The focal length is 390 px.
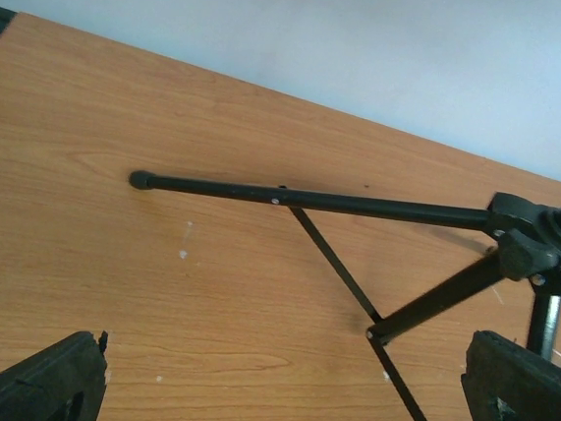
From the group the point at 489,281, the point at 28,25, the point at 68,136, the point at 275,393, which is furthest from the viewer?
the point at 28,25

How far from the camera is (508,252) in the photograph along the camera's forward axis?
198mm

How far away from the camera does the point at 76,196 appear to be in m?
0.340

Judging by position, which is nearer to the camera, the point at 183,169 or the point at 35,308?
the point at 35,308

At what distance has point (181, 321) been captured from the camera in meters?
0.312

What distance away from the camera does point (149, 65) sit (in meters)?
0.475

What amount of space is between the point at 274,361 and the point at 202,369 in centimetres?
6.1

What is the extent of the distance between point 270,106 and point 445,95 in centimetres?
26.7

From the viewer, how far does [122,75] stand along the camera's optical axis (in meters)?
0.449

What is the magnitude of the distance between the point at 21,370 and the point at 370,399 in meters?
0.326

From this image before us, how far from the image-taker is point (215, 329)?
32.0cm

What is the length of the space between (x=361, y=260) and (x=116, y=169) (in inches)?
10.70

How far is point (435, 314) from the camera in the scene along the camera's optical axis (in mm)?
289

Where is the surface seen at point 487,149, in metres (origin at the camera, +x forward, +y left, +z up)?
(0.669, -0.361, 0.107)

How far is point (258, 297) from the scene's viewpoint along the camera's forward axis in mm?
352

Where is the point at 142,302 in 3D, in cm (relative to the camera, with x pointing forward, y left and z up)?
(30.9, 11.2, -7.5)

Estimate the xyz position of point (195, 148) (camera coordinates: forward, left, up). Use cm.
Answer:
(42.7, 9.5, 6.9)

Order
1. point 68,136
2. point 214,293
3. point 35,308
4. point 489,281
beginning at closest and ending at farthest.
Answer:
point 489,281
point 35,308
point 214,293
point 68,136

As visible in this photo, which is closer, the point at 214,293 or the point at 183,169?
the point at 214,293

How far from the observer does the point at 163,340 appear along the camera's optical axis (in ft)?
0.979

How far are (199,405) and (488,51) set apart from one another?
1.804 ft

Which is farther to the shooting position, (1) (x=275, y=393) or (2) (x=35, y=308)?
(1) (x=275, y=393)

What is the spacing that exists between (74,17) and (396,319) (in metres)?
0.493
